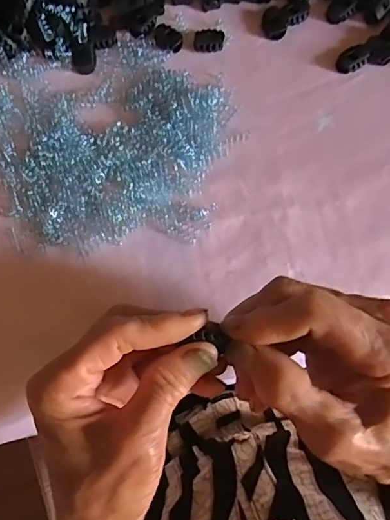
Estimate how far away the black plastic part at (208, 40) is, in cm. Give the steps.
Edge pixels: (193, 40), (224, 40)
Actual size ~ 2.3 cm
Size in pixels = 224 - 193 = 31 px
Focal length ~ 450 px
Depth = focal length * actual size / size in pixels = 450 * 2.3 / 31 = 33.4 cm
